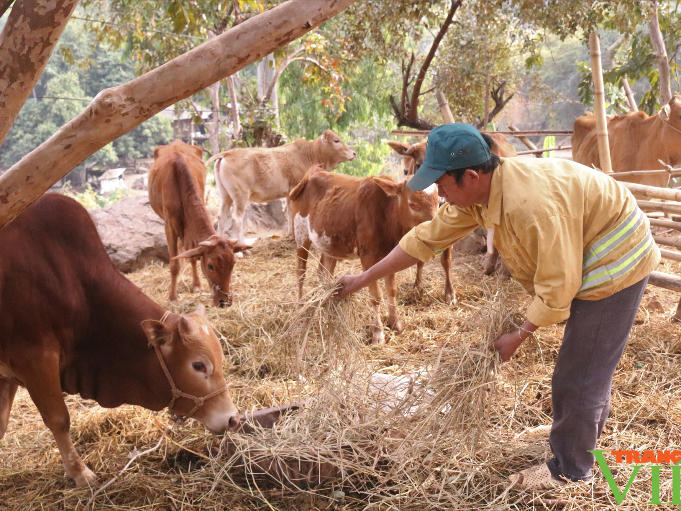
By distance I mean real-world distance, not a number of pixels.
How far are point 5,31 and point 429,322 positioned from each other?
465 cm

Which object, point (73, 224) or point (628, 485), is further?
point (73, 224)

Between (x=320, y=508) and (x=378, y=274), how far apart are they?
1.33 metres

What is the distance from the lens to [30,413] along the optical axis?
14.8 feet

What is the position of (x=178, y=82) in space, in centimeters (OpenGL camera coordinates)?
(-56, 60, -191)

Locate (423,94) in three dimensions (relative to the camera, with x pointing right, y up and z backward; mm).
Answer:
(1546, 3011, -10052)

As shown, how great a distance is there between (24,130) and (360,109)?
50.8 feet

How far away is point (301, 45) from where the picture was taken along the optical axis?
1444 cm

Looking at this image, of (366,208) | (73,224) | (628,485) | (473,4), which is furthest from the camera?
(473,4)

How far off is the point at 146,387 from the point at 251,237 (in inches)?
339

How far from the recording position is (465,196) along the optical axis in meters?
2.47

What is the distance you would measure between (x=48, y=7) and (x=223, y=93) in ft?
52.9

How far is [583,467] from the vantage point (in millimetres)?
2830

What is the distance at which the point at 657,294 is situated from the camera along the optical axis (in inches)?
243

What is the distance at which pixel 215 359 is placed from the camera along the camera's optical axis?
3207 millimetres

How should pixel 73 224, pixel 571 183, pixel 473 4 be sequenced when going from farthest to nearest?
pixel 473 4 > pixel 73 224 > pixel 571 183

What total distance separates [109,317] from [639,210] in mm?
3013

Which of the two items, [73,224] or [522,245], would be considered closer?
[522,245]

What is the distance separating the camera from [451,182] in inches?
95.6

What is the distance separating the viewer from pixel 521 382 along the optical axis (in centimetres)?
371

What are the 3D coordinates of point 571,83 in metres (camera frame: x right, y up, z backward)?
(10.05, 7.50, -23.28)

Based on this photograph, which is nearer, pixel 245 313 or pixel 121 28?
pixel 245 313

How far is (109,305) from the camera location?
3322 millimetres
